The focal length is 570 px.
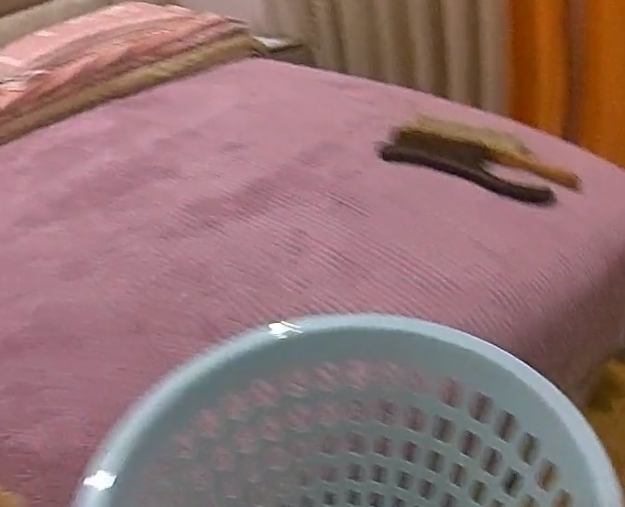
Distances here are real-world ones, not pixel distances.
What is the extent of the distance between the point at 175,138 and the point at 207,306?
2.108 feet

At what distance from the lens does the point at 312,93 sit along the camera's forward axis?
1.37 meters

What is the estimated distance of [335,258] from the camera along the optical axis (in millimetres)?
715

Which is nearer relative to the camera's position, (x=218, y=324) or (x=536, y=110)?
(x=218, y=324)

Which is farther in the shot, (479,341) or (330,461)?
(330,461)

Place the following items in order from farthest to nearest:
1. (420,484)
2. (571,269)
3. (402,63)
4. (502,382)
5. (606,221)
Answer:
(402,63) > (606,221) > (571,269) > (420,484) > (502,382)

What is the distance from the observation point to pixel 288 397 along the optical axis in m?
0.34

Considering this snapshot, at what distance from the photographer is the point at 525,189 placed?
0.85 metres

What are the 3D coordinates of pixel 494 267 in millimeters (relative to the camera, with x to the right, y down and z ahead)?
(233, 8, 696)

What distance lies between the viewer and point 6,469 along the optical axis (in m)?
0.44

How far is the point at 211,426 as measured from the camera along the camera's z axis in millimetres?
315

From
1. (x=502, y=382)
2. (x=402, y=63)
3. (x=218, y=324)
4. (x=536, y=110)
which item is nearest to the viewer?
(x=502, y=382)

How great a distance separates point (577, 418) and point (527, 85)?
1608 millimetres

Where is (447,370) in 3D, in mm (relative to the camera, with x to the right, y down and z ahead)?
(82, 65, 327)

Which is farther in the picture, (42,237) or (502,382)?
(42,237)

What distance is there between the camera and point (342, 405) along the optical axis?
1.168 feet

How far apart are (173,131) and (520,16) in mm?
1125

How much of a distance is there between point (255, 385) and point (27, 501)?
26.7 centimetres

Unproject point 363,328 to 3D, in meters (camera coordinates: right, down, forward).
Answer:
(0.030, 0.043, 0.333)

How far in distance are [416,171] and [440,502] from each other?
650 millimetres

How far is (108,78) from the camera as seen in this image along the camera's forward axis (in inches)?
61.59

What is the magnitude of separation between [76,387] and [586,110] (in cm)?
157.8

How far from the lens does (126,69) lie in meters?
1.60
